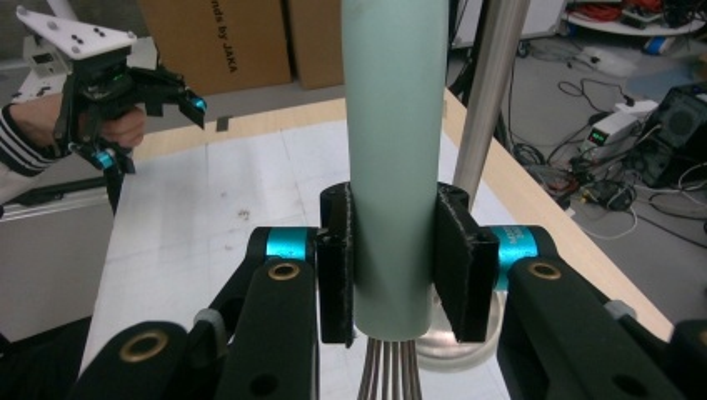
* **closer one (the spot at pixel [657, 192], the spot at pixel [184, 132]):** the spot at pixel [184, 132]
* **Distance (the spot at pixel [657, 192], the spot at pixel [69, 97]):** 71.4 in
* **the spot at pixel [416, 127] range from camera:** 3.4 in
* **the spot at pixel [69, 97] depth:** 14.3 in
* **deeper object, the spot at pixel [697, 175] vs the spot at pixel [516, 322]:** the spot at pixel [697, 175]
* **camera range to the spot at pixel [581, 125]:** 68.5 in
